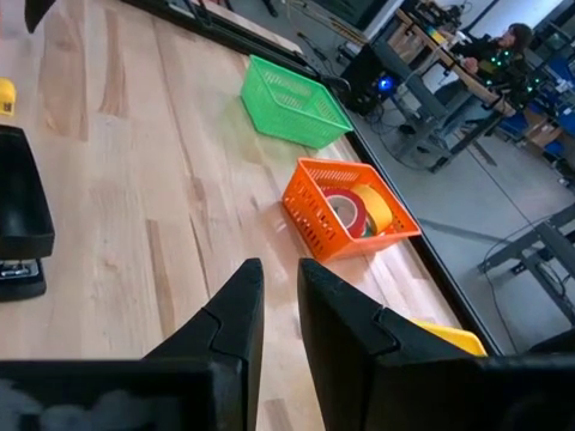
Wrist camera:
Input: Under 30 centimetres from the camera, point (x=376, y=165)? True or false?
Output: false
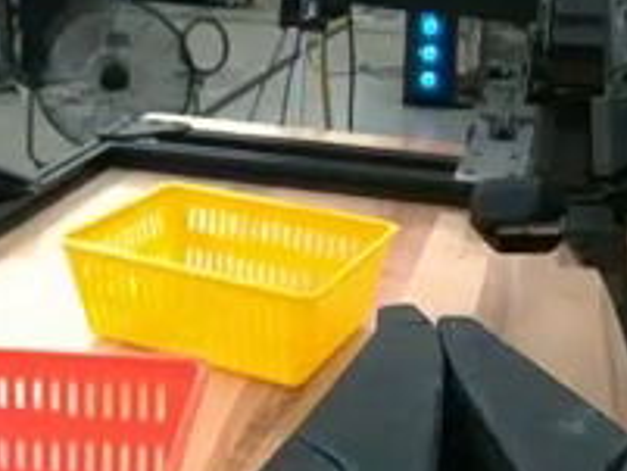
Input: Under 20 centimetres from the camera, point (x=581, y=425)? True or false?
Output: true
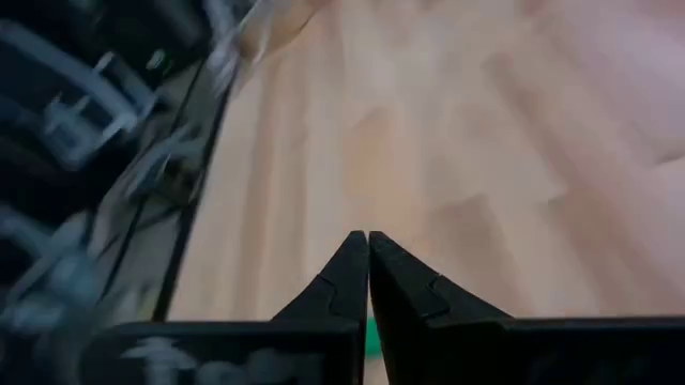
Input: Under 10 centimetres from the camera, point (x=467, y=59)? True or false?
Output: false
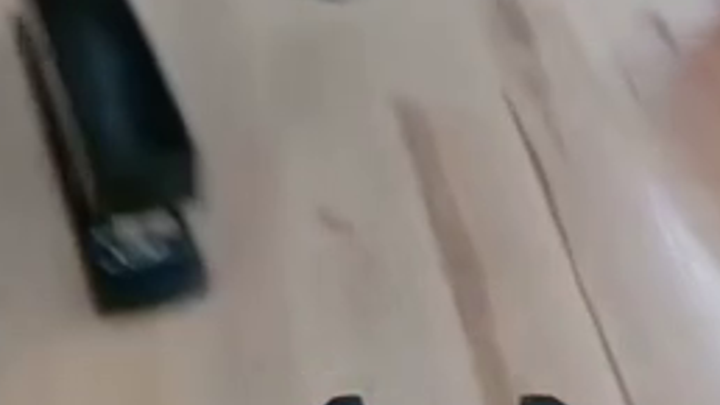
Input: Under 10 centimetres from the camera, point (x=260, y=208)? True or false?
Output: false
